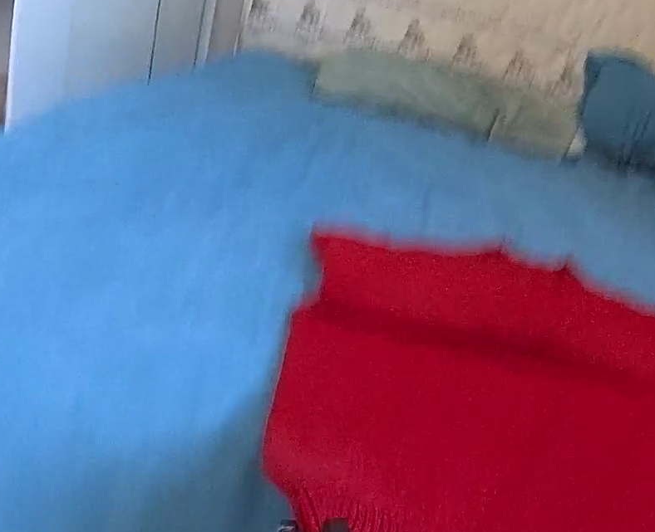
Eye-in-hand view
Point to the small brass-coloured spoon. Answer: I can't answer that: there isn't a small brass-coloured spoon in the photo.
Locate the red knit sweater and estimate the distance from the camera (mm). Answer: (495, 401), 392 mm
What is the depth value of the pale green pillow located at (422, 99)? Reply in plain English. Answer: About 1364 mm.
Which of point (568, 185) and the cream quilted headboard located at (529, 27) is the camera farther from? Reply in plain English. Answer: The cream quilted headboard located at (529, 27) is further away.
